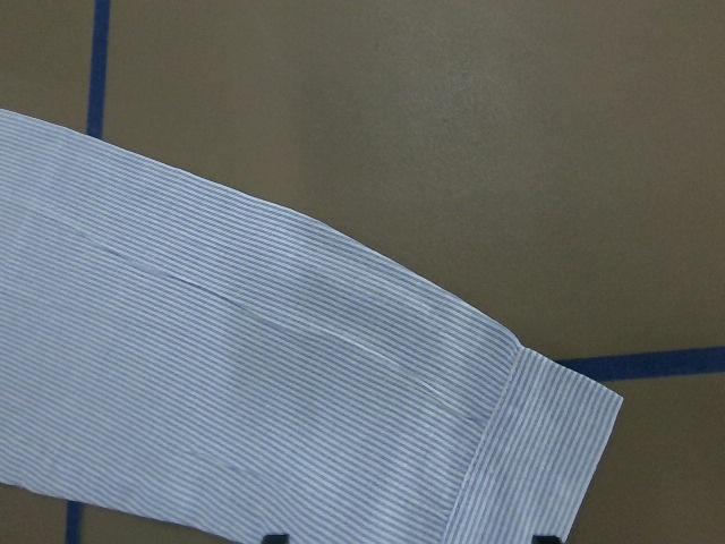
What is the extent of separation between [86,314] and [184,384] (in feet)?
0.212

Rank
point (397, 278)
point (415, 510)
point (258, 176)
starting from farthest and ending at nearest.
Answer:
point (258, 176) > point (397, 278) > point (415, 510)

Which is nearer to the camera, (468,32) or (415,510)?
(415,510)

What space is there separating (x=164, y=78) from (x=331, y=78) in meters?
0.092

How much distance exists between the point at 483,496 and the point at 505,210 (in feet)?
0.395

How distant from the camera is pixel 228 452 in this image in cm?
23.1

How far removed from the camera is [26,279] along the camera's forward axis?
0.269 metres

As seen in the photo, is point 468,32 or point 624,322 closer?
point 624,322

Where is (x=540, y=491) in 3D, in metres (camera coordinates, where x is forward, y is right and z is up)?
(0.207, 0.070, -0.087)

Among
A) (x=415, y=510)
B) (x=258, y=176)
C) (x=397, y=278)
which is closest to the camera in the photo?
(x=415, y=510)

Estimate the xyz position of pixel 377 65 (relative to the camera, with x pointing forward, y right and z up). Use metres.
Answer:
(0.258, 0.007, 0.101)

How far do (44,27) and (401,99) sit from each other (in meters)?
0.217

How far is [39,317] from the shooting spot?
0.263 metres

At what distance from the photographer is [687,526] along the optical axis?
0.643 ft

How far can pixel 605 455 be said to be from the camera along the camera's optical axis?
205 mm

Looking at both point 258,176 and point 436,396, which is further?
point 258,176

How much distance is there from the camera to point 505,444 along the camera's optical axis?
0.695 feet

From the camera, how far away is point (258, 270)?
0.246m

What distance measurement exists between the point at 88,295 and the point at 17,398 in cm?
6.0

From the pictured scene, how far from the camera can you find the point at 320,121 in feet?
0.842

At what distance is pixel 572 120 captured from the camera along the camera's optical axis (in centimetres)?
23.5

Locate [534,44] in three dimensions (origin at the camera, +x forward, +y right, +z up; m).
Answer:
(0.246, 0.080, 0.106)

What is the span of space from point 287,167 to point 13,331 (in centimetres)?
16.2
